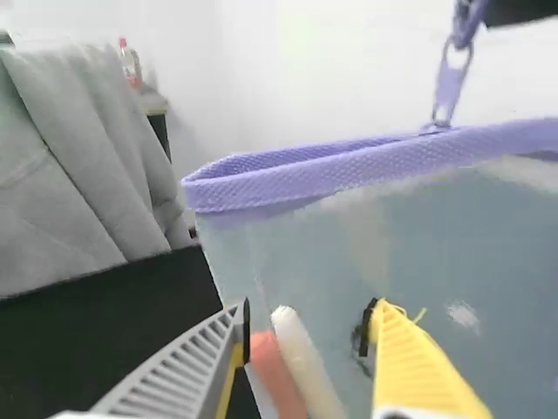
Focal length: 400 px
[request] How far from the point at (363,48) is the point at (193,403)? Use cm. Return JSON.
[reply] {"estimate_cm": 102.8}
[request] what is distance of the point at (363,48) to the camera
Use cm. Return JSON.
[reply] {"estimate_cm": 99.1}
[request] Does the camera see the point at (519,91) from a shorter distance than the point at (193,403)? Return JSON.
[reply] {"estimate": false}
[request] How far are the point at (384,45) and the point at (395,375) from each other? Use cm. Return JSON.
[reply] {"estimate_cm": 94.5}
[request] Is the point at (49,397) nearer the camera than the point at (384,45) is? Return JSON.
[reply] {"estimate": true}
